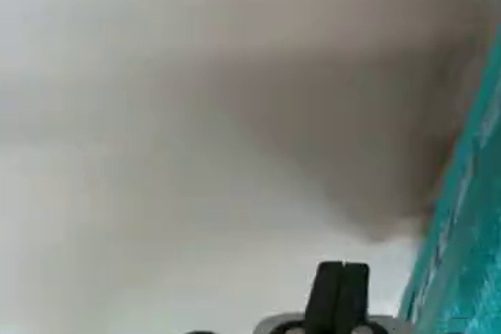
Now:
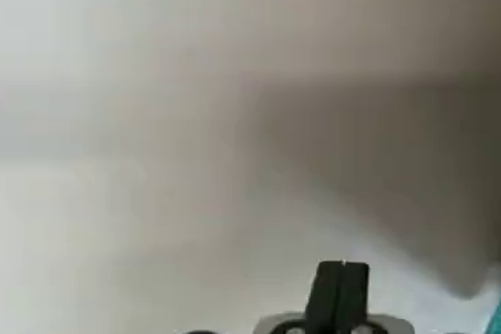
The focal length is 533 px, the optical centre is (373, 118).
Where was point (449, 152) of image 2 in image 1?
[343, 102]
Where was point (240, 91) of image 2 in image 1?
[123, 44]
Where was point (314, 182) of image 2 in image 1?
[209, 135]
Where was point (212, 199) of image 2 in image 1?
[107, 155]
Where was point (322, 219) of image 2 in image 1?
[222, 172]
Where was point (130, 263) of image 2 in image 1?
[29, 223]
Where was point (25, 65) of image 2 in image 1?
out of view
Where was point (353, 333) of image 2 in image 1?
on the gripper
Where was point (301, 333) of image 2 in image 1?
on the gripper
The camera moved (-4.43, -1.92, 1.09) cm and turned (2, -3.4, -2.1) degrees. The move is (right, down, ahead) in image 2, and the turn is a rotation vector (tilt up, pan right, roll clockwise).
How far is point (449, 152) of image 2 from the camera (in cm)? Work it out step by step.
Match in image 1: (343, 102)
Lens distortion: small
Without the rotation = (343, 102) rotated by (-2, 3.4, 2.1) degrees = (375, 120)
Disparity in x = 375 - 449 = -74 px
Pixels from centre = 375 - 373 = 2 px
Depth = (focal length × move right - pixels from centre × move ahead) / disparity = (533 × (-4.43) - 2 × 1.09) / (-74) = (-2361.19 - 2.18) / (-74) = -2363.37 / (-74) = 31.9 cm
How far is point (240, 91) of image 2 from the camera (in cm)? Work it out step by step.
Match in image 1: (123, 44)
Lens distortion: small
Without the rotation = (123, 44) rotated by (-2, 3.4, 2.1) degrees = (164, 56)
Disparity in x = 164 - 240 = -76 px
Pixels from centre = 164 - 373 = -209 px
Depth = (focal length × move right - pixels from centre × move ahead) / disparity = (533 × (-4.43) - (-209) × 1.09) / (-76) = (-2361.19 - (-227.81)) / (-76) = -2133.38 / (-76) = 28.1 cm
